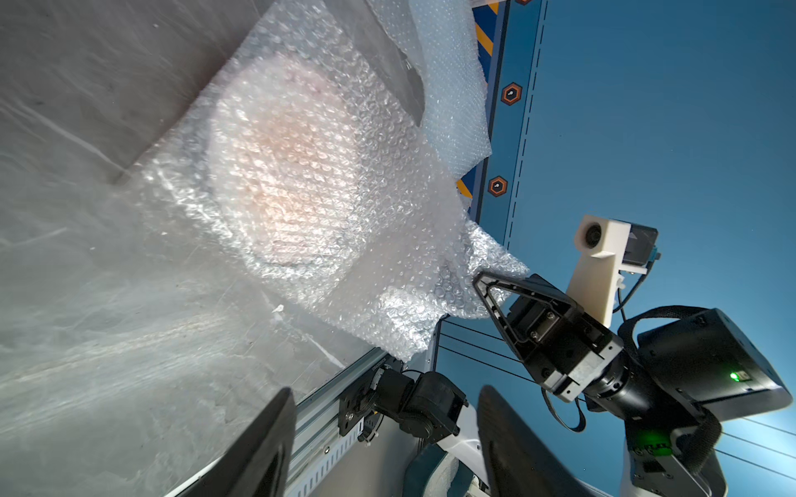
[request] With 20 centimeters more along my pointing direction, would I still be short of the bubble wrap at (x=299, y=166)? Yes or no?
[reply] no
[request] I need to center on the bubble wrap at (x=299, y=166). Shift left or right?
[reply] left
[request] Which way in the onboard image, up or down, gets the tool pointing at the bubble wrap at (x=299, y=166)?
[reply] up
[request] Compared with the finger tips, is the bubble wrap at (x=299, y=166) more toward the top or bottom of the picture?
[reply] top
